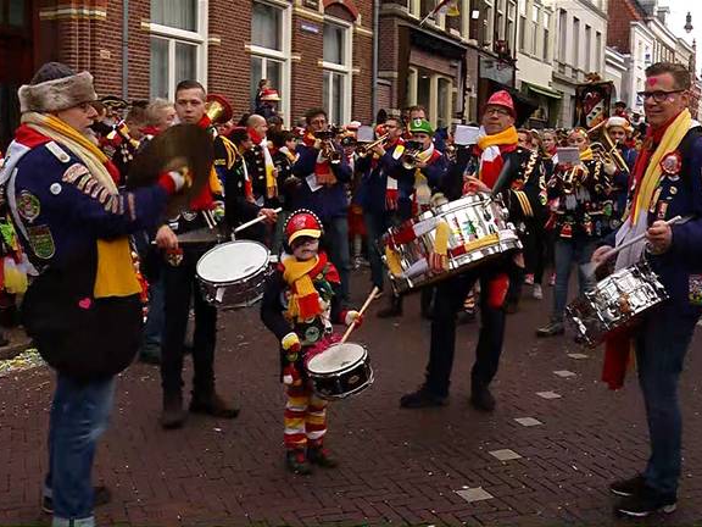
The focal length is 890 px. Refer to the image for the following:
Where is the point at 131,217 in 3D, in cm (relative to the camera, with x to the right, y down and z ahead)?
(-85, -18, 346)

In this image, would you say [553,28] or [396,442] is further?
[553,28]

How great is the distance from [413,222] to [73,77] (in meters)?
2.47

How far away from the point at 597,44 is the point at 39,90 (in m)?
48.9

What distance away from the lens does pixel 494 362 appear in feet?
19.7

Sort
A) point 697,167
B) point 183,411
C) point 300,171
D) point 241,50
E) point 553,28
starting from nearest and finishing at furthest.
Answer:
point 697,167 < point 183,411 < point 300,171 < point 241,50 < point 553,28

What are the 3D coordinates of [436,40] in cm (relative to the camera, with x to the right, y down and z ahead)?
(248, -643, 2566)

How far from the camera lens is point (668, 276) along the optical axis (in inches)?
159

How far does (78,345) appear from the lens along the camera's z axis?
3.56 metres

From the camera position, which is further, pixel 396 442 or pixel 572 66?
pixel 572 66

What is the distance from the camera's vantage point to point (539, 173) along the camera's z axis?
8416 millimetres

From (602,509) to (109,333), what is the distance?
249 cm

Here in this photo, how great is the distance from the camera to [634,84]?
58.0 metres

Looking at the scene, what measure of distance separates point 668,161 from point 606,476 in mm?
1774

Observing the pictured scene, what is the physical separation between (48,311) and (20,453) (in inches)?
68.4

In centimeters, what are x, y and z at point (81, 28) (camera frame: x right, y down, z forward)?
(-364, -316, 1201)

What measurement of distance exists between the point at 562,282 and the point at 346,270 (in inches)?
87.3

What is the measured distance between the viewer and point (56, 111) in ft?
11.7

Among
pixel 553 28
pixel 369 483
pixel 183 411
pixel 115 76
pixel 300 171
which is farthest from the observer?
pixel 553 28

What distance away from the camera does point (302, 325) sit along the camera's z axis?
480cm

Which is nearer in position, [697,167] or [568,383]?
[697,167]

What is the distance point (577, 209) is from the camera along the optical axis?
8.33 metres

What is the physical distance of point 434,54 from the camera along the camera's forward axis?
26.2 m
